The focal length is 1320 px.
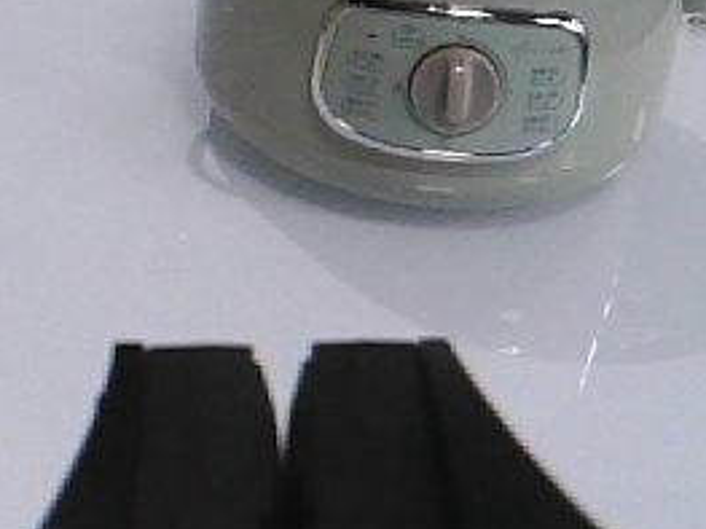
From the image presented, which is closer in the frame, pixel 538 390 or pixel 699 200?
pixel 538 390

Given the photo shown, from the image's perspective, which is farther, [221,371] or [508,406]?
[508,406]

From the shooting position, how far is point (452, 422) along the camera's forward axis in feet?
0.343

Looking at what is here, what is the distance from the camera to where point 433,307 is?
59.1cm

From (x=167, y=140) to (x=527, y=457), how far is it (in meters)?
0.592

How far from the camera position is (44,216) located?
612 millimetres

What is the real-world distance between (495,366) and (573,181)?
0.371ft

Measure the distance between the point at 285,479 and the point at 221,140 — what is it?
0.590 meters

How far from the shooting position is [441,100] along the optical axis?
0.575 metres

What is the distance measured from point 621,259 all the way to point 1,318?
0.945 feet

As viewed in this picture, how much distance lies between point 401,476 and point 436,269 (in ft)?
1.683

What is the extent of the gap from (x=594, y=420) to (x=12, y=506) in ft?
0.741

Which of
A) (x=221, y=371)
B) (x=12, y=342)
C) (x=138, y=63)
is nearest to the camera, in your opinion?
(x=221, y=371)

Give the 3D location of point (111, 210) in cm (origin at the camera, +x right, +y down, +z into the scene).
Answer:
(-11.4, -2.5, 62.1)

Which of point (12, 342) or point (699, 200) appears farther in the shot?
point (699, 200)

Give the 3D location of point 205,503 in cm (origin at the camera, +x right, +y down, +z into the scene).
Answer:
(-1.1, 1.7, 9.6)

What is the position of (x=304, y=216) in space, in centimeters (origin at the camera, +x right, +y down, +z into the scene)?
(-2.3, -2.3, 63.5)

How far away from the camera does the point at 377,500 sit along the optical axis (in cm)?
9.9

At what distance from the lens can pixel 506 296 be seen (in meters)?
0.602

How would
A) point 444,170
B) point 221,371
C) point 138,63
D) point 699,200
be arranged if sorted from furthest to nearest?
point 138,63, point 699,200, point 444,170, point 221,371

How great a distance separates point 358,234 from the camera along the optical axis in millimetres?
628

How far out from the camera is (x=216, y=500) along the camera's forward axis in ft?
0.318

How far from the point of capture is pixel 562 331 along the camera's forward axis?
1.926 feet
